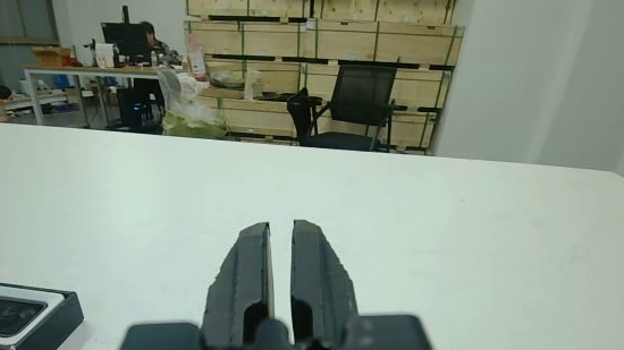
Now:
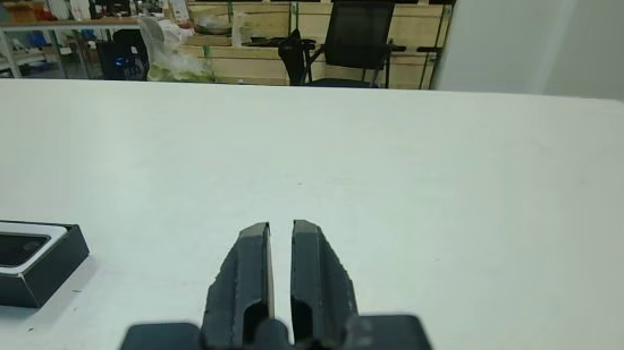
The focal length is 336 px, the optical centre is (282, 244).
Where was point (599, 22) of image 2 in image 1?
[594, 89]
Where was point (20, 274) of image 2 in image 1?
[13, 346]
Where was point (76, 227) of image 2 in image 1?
[73, 294]
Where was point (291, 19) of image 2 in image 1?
[300, 78]
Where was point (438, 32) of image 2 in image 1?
[438, 94]
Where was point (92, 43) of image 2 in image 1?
[113, 88]
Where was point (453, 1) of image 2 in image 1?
[452, 67]
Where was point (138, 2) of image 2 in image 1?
[160, 55]
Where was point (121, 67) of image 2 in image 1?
[139, 112]
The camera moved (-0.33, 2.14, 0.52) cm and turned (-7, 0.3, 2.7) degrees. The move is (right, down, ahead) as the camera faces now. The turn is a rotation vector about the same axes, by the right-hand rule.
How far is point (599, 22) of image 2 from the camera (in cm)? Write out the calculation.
In image 1: (594, 89)
Lens distortion: too large to triangulate
Depth ≈ 189.0 cm
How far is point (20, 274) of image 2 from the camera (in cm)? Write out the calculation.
In image 1: (13, 346)
Lens distortion: small
Corrected for the turn = (13, 346) rotated by (7, -0.3, -2.7) degrees = (23, 315)
Disparity in y = 315 − 274 = 41 px
Pixels from centre = 315 − 244 = 71 px
Depth = (focal length × move down − pixels from centre × move ahead) ÷ disparity = (336 × 2.14 − 71 × 0.52) ÷ 41 = (719.04 − 36.92) ÷ 41 = 682.12 ÷ 41 = 16.6 cm
